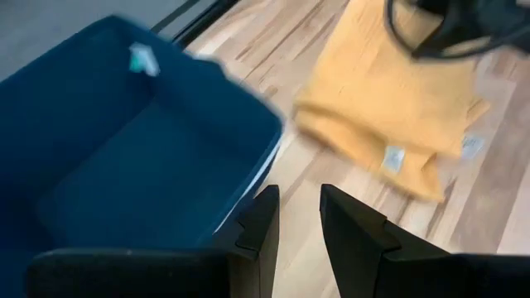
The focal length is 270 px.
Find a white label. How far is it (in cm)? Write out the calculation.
Position in the image: (142, 56)
Edges: (136, 43), (148, 75)
Span in the image = √((148 - 136)² + (75 - 43)²) = 34 px
Actual span ≈ 4.7 cm
Distance from the camera = focal length × actual span / span in the image = 270 × 4.7 / 34 = 37.3 cm
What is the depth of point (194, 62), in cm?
27.9
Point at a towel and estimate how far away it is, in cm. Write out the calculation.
Position in the image: (389, 107)
Edges: (321, 54), (464, 135)
Span in the image = √((464 - 321)² + (135 - 54)²) = 164 px
Actual span ≈ 20.5 cm
Distance from the camera = focal length × actual span / span in the image = 270 × 20.5 / 164 = 33.8 cm
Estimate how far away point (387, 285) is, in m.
0.054
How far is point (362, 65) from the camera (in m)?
0.337
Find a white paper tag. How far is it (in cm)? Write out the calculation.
Position in the image: (394, 152)
Edges: (391, 171), (396, 146)
Span in the image = √((396 - 391)² + (171 - 146)²) = 25 px
Actual span ≈ 3.5 cm
Distance from the camera = focal length × actual span / span in the image = 270 × 3.5 / 25 = 37.8 cm
